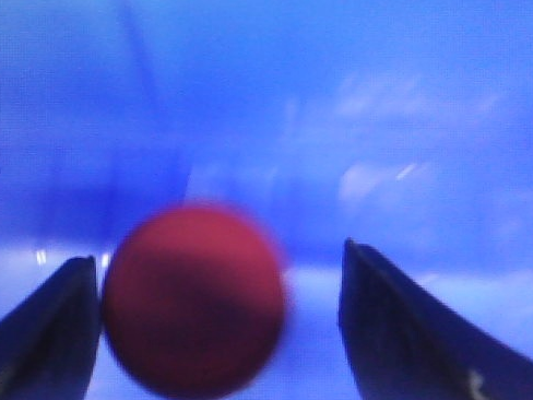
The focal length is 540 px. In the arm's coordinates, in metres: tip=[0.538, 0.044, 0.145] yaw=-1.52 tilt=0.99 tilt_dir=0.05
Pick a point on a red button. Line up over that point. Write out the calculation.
Red button: at (193, 302)
Spot straight below the gripper: (222, 291)
Gap right in the picture ~ -0.005 m
Gap up in the picture ~ -0.005 m
Picture right, in the arm's axes = (cos(yaw), sin(yaw)) = (cos(-1.52), sin(-1.52)) = (0.051, -0.999)
Picture up, in the arm's axes = (-sin(yaw), cos(yaw)) = (0.999, 0.051)
Move = gap right * picture right + gap up * picture up = -0.005 * (0.051, -0.999) + (-0.005) * (0.999, 0.051) = (-0.005, 0.005) m
Target = tip + move = (0.538, 0.044) + (-0.005, 0.005) = (0.533, 0.049) m
Length of the move = sqrt((-0.005)**2 + 0.005**2) = 0.007 m
Lined up already (within 0.02 m)? 0.007 < 0.02, so yes
